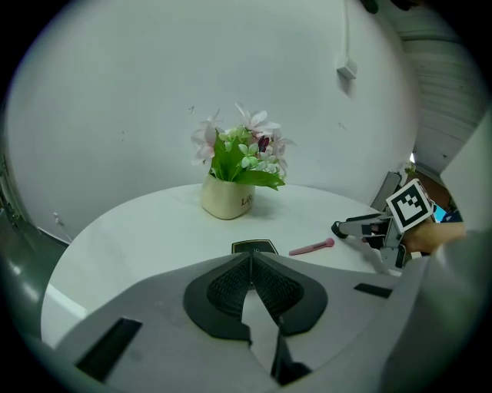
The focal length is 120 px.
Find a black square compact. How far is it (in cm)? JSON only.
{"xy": [254, 247], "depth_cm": 15.7}
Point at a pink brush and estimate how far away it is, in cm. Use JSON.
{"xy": [310, 247], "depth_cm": 18.3}
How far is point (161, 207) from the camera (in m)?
0.22
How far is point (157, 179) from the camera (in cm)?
33.7
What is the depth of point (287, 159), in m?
0.41
